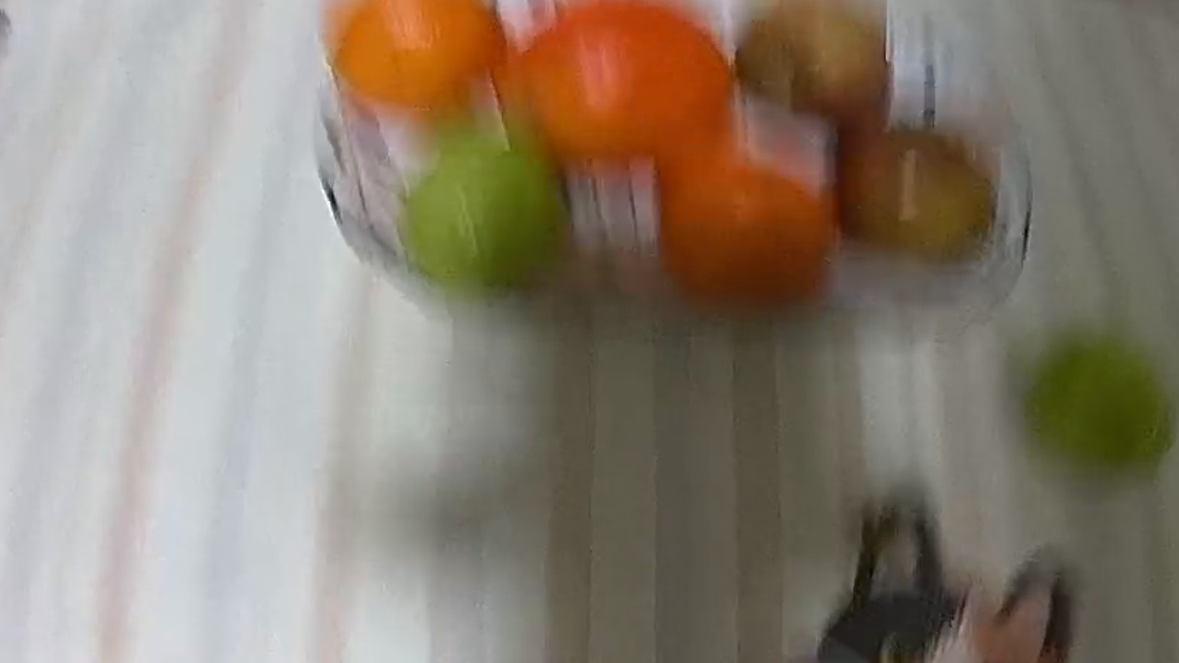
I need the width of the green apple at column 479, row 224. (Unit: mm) 52 millimetres
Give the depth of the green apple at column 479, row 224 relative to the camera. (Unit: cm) 26 centimetres
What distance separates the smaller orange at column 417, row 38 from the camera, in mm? 271 millimetres
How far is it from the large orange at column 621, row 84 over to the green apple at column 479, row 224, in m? 0.07 metres
